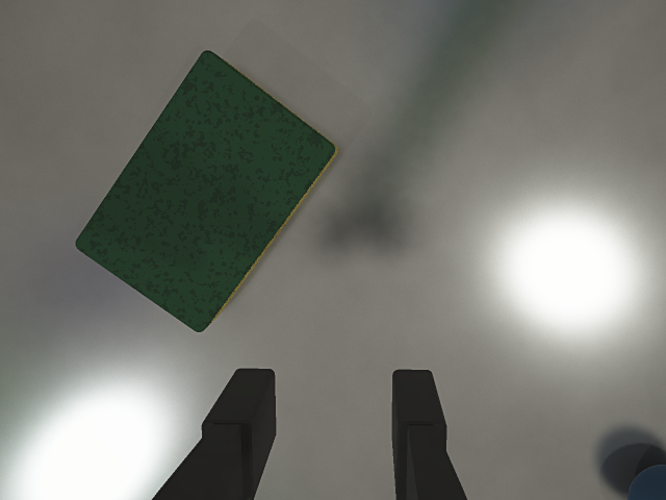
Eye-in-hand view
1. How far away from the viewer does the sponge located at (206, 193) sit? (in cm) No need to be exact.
About 25 cm
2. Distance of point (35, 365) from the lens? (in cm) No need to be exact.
About 30 cm
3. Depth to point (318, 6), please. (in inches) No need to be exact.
About 10 in
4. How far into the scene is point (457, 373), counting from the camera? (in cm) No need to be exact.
About 29 cm
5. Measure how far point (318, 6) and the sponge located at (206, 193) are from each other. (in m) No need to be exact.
About 0.11 m
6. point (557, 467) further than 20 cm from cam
Yes
